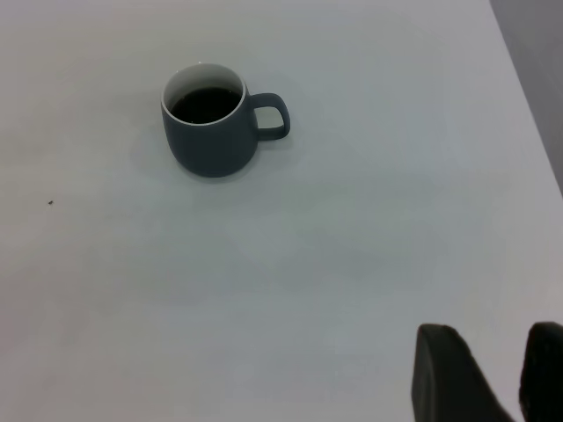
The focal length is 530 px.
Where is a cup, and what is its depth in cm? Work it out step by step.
Position in the image: (212, 145)
Edge pixels: (184, 70), (251, 158)
Apparent size = √((251 − 184)² + (158 − 70)²) = 111 px
Physical size ≈ 11.4 cm
Depth = focal length × physical size / apparent size = 530 × 11.4 / 111 = 54.4 cm
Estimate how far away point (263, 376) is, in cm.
46.9
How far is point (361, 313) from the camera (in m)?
0.499
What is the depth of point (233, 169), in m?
0.572
